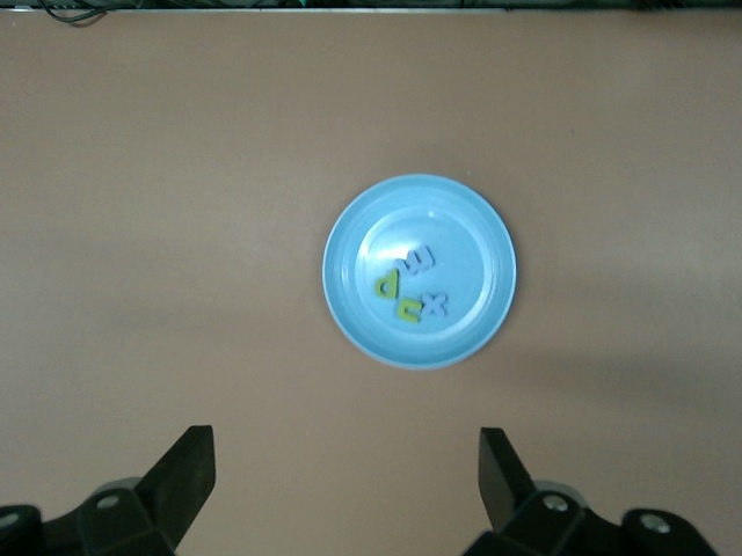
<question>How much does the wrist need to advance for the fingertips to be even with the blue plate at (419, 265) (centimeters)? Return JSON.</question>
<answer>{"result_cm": 32}</answer>
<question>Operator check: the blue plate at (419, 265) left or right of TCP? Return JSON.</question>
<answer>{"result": "right"}</answer>
